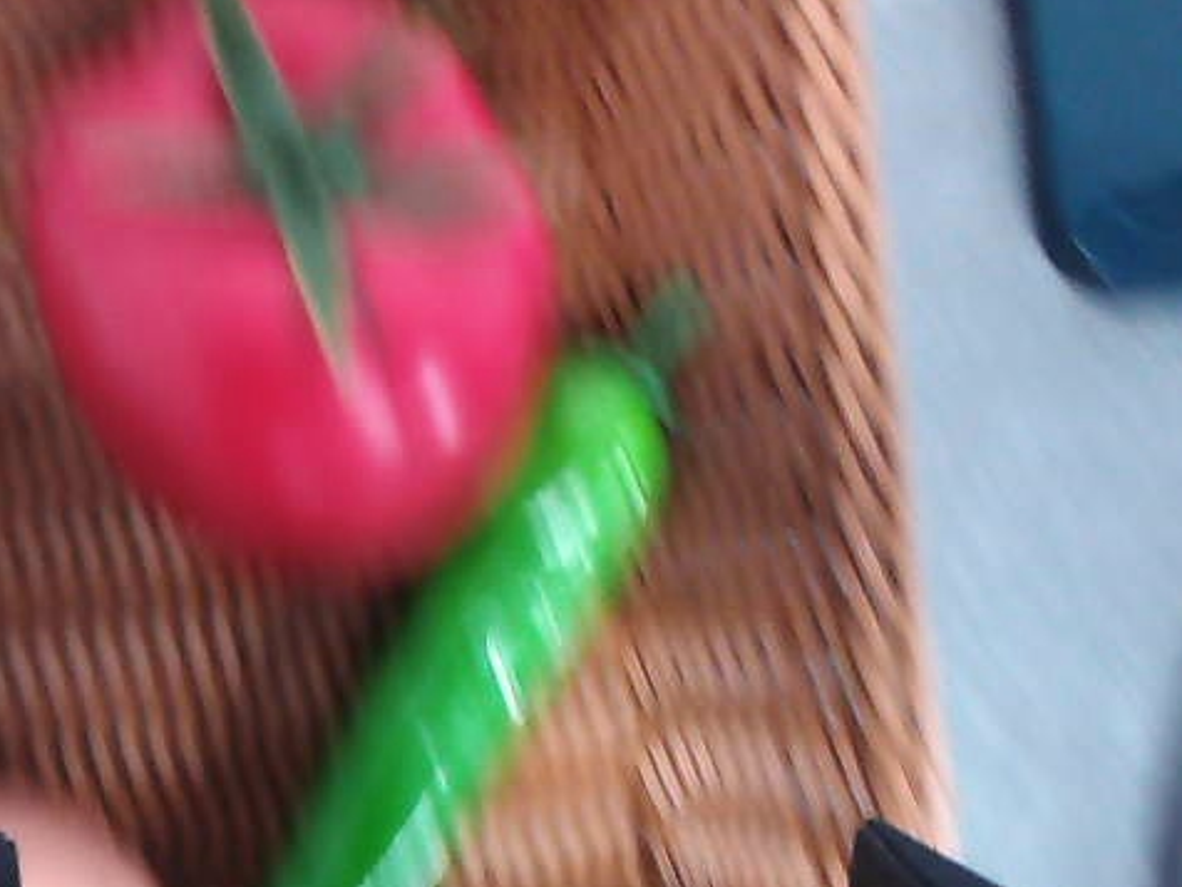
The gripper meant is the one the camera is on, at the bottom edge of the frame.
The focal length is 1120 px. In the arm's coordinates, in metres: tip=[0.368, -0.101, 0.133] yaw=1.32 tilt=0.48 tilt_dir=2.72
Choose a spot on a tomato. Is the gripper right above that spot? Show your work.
Tomato: at (291, 267)
Where the gripper would land: (410, 809)
Gap right in the image ≈ -0.018 m
Gap up in the image ≈ 0.073 m
Image right, in the arm's axes = (cos(yaw), sin(yaw)) = (cos(1.32), sin(1.32)) = (0.248, 0.969)
Image up, in the arm's axes = (-sin(yaw), cos(yaw)) = (-0.969, 0.248)
Move = gap right × image right + gap up × image up = -0.018 × (0.248, 0.969) + 0.073 × (-0.969, 0.248) = (-0.075, 0.001) m
Goal = tip + move = (0.368, -0.101) + (-0.075, 0.001) = (0.293, -0.100) m
Distance to move = √((-0.075)² + 0.001²) = 0.075 m
Lined up (within 0.02 m)? 0.075 ≥ 0.02, so no
